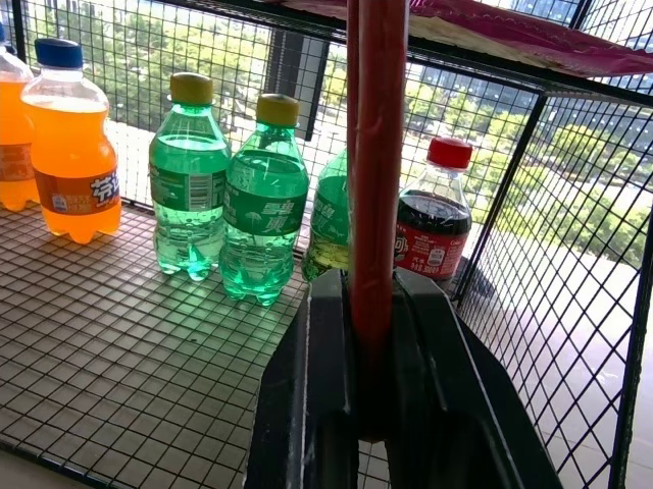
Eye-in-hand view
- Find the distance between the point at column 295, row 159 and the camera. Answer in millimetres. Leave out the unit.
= 302
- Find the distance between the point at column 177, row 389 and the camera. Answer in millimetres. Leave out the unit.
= 241
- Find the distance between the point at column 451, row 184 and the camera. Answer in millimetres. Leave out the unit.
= 281
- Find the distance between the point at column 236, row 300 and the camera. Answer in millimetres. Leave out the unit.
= 334
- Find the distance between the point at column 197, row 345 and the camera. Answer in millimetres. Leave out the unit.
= 278
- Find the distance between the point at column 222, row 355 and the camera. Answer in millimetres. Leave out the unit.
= 275
